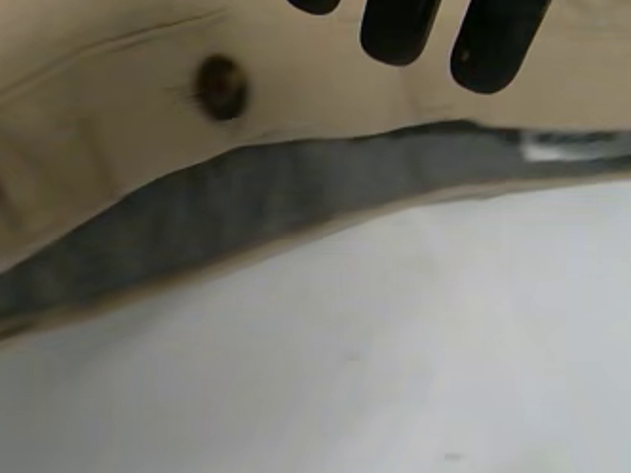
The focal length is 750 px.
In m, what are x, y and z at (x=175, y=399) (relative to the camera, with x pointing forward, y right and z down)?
(0.196, -0.037, 0.043)

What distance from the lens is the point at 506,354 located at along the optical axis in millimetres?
267

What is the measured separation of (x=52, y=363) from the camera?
0.590ft

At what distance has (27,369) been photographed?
0.176 meters

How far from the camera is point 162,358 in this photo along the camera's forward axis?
0.197 m

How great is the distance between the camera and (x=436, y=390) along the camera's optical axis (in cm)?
24.6

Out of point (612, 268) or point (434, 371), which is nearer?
point (434, 371)

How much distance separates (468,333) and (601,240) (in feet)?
0.283

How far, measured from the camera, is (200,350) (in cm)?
20.4

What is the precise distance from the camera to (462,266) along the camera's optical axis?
268 mm

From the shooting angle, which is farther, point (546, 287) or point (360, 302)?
point (546, 287)

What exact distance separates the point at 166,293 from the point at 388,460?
3.26 inches

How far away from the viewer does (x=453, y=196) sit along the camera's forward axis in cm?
27.4

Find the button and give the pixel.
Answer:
[221,90]

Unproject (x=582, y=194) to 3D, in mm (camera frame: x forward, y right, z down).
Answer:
(316, 104, -17)

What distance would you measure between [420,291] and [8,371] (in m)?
0.135

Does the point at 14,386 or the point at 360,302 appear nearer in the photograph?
the point at 14,386

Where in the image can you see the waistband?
(354, 181)
